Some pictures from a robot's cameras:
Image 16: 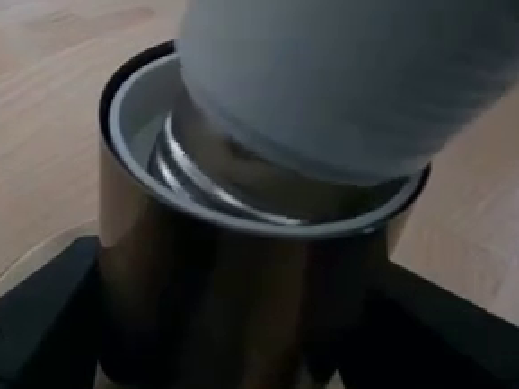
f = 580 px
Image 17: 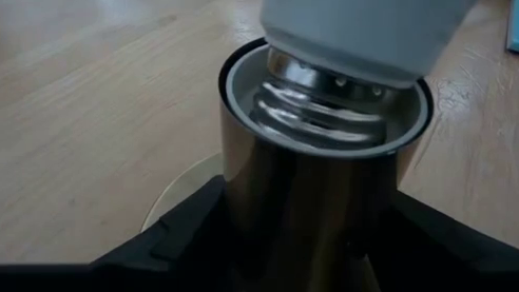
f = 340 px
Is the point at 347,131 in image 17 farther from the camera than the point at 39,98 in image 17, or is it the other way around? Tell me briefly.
The point at 39,98 in image 17.
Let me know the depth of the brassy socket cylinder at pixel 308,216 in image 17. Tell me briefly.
The brassy socket cylinder at pixel 308,216 in image 17 sits about 6.9 centimetres away.
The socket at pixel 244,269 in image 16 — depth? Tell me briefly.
Depth: 6.8 centimetres.
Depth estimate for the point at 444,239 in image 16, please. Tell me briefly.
I'd estimate 17.8 centimetres.
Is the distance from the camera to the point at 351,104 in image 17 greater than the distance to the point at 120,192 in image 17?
no
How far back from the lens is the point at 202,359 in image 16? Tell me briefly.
It's roughly 8.0 centimetres from the lens.
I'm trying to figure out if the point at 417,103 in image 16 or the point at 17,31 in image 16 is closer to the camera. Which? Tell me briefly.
The point at 417,103 in image 16.
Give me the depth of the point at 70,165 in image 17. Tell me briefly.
Somewhere near 13.9 centimetres.
